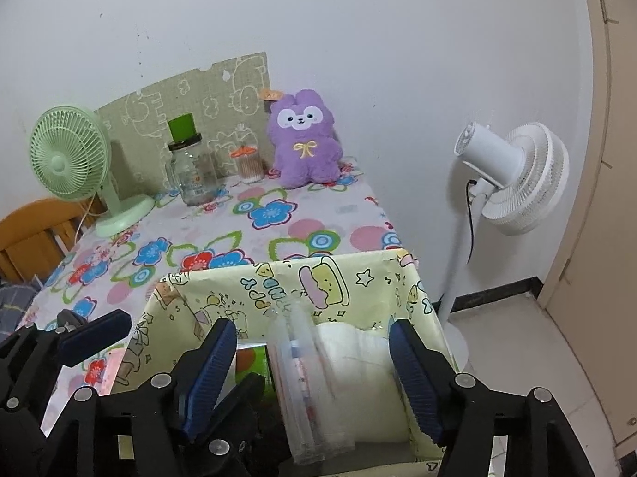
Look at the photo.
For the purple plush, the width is 0.122 m.
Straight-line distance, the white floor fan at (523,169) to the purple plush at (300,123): 0.486 m.
